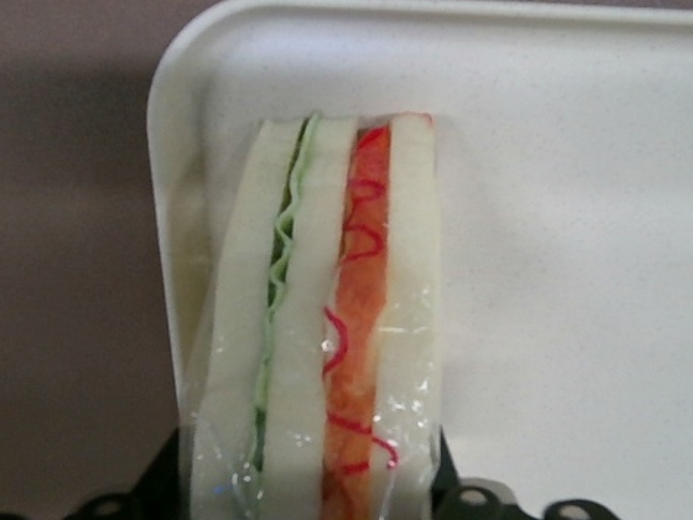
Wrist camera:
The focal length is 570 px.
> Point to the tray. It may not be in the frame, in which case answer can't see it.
(x=610, y=201)
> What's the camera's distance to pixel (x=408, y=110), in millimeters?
157 mm
